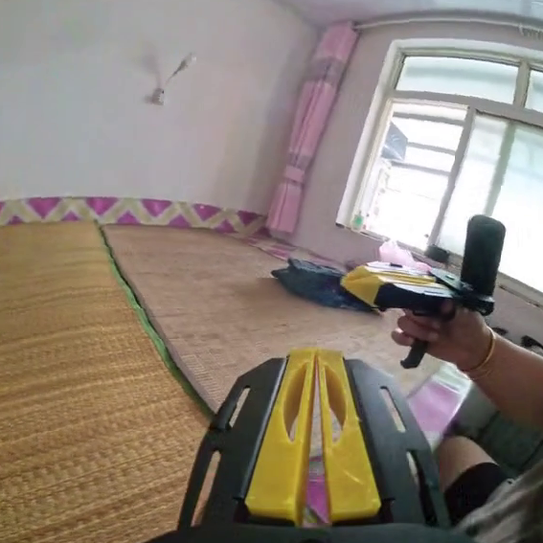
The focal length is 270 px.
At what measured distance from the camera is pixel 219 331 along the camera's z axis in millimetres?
922

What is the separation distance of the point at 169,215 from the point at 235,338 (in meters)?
2.877

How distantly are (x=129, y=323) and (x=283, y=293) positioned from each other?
90.4 centimetres

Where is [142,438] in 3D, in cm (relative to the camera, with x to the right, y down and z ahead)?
(-25.9, 28.9, 41.4)

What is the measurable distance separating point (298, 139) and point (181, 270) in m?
2.836

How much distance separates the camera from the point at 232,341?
86.9 centimetres

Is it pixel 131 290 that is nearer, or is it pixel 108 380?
pixel 108 380

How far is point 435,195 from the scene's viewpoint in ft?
8.825

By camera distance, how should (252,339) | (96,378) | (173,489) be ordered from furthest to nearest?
(252,339) → (96,378) → (173,489)

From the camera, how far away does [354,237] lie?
10.583 ft

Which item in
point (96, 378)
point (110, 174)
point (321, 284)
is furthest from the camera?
point (110, 174)

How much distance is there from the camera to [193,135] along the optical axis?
10.576 feet

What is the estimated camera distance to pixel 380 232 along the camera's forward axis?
3.151 meters

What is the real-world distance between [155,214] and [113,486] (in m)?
3.323

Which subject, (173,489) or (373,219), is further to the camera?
(373,219)

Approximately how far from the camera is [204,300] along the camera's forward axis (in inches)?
47.22

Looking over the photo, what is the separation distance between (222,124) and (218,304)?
3.051 m

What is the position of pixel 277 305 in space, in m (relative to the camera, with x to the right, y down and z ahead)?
(0.027, 0.165, 1.342)

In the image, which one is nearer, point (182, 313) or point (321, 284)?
point (182, 313)

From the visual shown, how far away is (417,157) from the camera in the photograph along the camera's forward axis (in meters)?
2.878

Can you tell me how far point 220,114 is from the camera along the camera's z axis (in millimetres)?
3302

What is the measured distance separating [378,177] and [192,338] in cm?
319.7

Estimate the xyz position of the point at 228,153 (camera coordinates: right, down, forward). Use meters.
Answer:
(-0.605, -1.596, 3.572)
